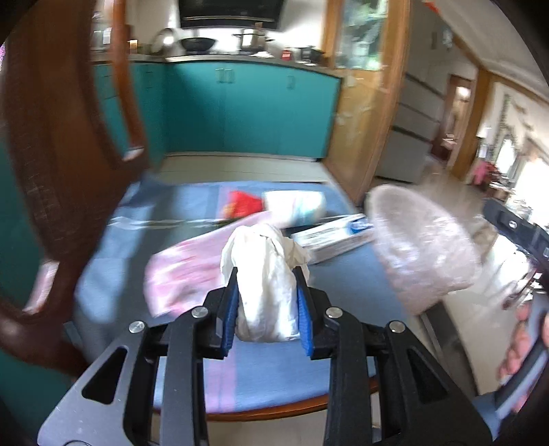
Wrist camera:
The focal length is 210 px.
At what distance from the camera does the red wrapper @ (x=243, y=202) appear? Relative to the camera, the red wrapper @ (x=243, y=202) sits at a depth of 31.5 cm.
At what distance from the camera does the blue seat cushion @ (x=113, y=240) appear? Relative to the camera, the blue seat cushion @ (x=113, y=240) sits at a depth of 27.5 cm.
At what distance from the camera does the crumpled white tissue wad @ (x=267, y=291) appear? Relative to the camera, the crumpled white tissue wad @ (x=267, y=291) sits at a depth of 9.1 cm.
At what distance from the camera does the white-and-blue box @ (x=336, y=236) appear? Relative to the camera, the white-and-blue box @ (x=336, y=236) sits at a depth of 30.0 cm.
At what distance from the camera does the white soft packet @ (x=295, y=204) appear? Relative to the camera, the white soft packet @ (x=295, y=204) sits at a depth of 33.0 cm.
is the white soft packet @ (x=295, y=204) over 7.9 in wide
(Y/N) N
